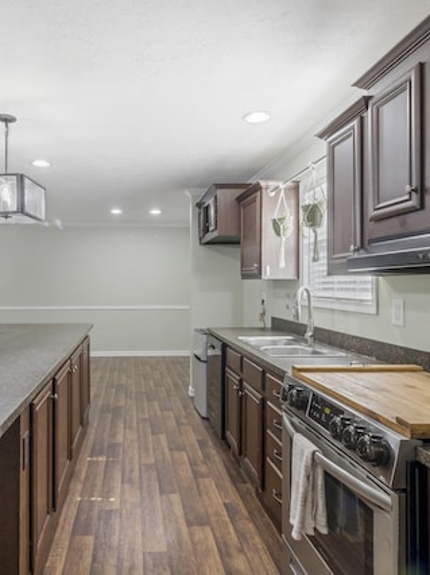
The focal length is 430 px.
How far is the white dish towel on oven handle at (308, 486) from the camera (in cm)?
160.1
